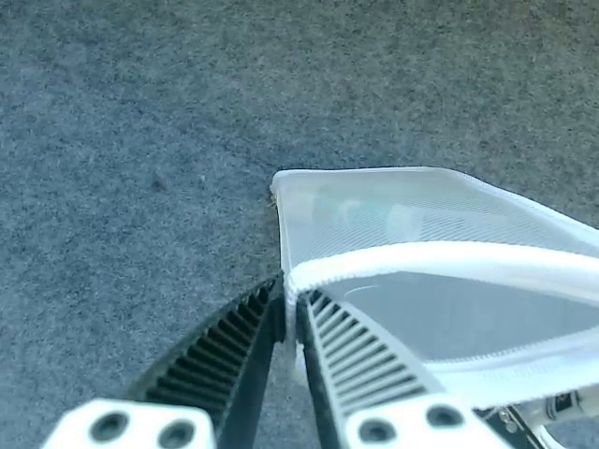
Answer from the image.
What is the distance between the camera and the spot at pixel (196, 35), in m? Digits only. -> 0.366
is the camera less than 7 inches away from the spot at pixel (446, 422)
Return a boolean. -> True
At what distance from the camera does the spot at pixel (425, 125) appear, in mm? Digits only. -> 331
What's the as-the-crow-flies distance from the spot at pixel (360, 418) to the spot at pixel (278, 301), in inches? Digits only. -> 2.2
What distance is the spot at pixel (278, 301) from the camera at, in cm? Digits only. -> 13.0
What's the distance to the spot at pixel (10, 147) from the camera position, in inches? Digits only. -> 13.2
